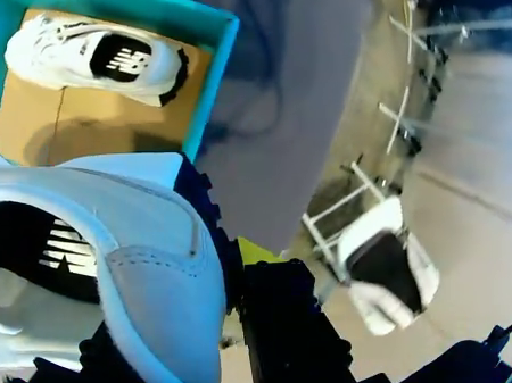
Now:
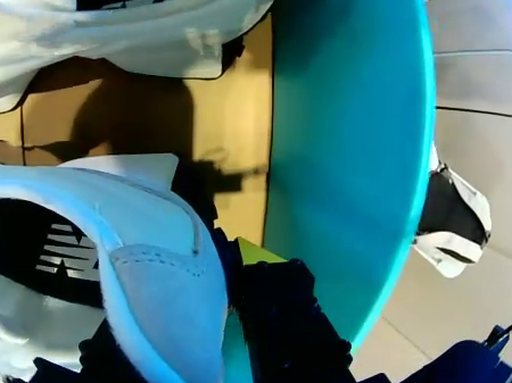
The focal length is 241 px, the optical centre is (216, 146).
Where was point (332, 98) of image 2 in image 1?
[189, 134]
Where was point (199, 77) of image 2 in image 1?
[151, 104]
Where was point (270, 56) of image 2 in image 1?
[194, 101]
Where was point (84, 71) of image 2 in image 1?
hidden
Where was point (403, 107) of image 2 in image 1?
[188, 145]
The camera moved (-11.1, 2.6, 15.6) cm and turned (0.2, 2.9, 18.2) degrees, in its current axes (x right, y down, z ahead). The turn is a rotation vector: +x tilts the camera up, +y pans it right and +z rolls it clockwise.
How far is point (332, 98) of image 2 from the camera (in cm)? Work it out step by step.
In image 1: (189, 134)
Lens distortion: too large to triangulate
Depth by eye ≈ 11.9 cm
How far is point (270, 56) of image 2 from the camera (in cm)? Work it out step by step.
In image 1: (194, 101)
Lens distortion: too large to triangulate
Depth by eye ≈ 18.5 cm
